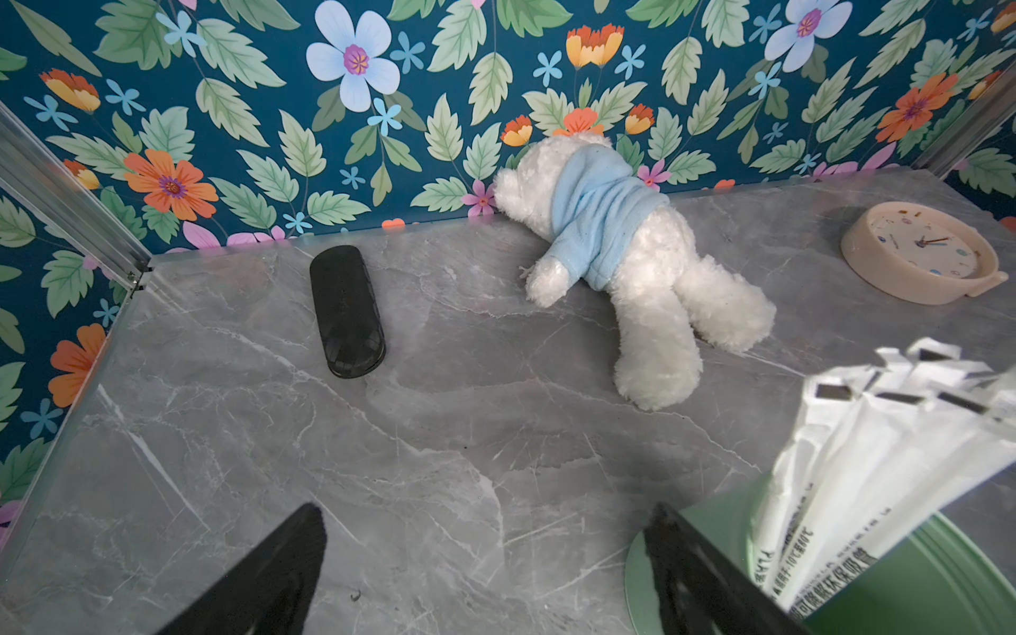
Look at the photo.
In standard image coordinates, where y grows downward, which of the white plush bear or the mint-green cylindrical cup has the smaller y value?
the white plush bear
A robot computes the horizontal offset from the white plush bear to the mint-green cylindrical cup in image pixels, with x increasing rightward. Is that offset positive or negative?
positive
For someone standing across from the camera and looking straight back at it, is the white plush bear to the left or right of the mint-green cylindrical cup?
right
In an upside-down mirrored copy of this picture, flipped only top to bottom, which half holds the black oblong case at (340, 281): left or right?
left
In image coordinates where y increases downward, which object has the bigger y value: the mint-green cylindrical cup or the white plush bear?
the mint-green cylindrical cup
